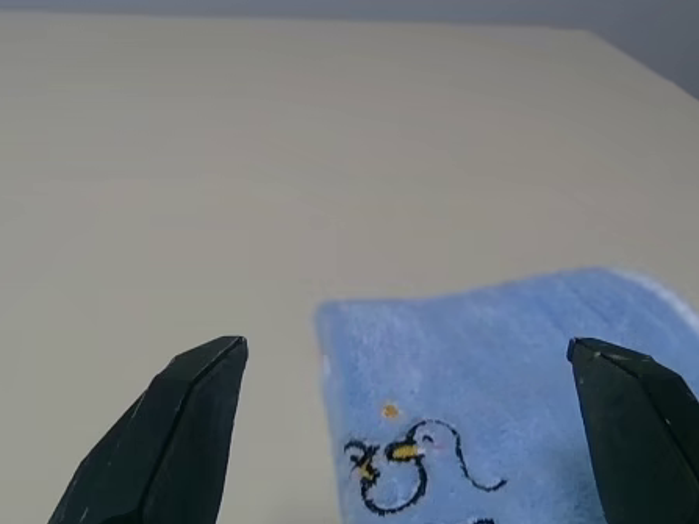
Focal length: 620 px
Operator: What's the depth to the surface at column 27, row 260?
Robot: Close to 33.3 centimeters.
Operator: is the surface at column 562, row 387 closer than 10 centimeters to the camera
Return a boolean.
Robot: False
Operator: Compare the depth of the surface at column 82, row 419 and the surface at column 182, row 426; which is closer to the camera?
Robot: The surface at column 182, row 426 is nearer.
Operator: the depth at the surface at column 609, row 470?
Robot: I'd estimate 10.2 centimeters.
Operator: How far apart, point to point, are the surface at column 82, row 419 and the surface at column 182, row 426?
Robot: That's roughly 16.2 centimeters.
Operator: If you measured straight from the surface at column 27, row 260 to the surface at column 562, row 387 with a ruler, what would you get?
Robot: Estimated: 28.3 centimeters.
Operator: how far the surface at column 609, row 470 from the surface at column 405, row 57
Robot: Estimated: 69.7 centimeters.
